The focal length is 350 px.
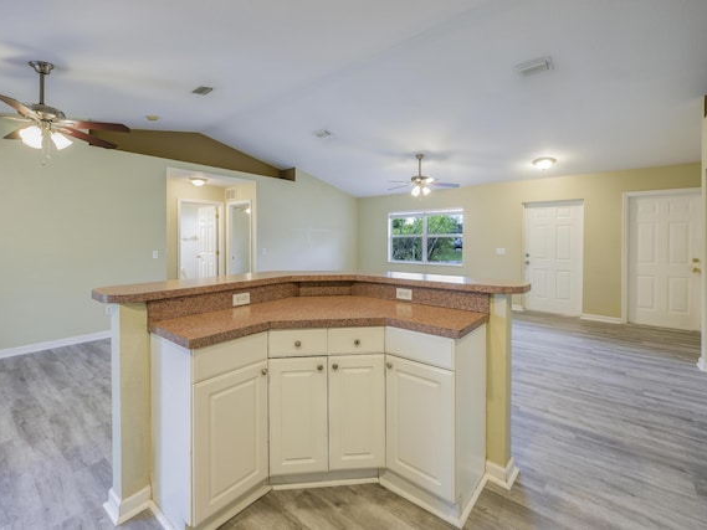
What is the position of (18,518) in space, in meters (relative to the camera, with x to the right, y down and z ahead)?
(-1.51, 1.14, 1.56)

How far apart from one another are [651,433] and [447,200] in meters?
5.12

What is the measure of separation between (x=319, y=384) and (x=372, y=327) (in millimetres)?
379

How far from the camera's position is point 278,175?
675 cm

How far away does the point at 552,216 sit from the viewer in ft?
18.9

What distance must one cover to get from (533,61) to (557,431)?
289 centimetres

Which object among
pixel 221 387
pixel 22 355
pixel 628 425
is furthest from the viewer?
pixel 22 355

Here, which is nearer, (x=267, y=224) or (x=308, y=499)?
(x=308, y=499)

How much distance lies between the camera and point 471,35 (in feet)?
8.99

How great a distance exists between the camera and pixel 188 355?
1.38 meters

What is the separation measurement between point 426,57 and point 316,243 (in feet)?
15.0

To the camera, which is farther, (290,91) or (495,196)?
(495,196)

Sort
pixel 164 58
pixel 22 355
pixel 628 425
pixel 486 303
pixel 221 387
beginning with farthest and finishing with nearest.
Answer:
1. pixel 22 355
2. pixel 164 58
3. pixel 628 425
4. pixel 486 303
5. pixel 221 387

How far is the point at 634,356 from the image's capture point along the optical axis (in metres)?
3.72

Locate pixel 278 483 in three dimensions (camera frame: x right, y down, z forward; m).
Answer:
(-0.38, 1.12, 1.78)

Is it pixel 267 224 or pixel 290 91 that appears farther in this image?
pixel 267 224

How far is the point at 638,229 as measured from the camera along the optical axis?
5.05m

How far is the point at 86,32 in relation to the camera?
2.35 m

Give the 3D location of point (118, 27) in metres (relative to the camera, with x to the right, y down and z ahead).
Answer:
(-1.58, -1.60, 2.33)

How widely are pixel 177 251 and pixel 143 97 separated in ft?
10.3

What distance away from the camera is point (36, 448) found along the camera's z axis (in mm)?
2084

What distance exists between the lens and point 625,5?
233 centimetres

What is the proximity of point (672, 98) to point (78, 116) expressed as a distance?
245 inches
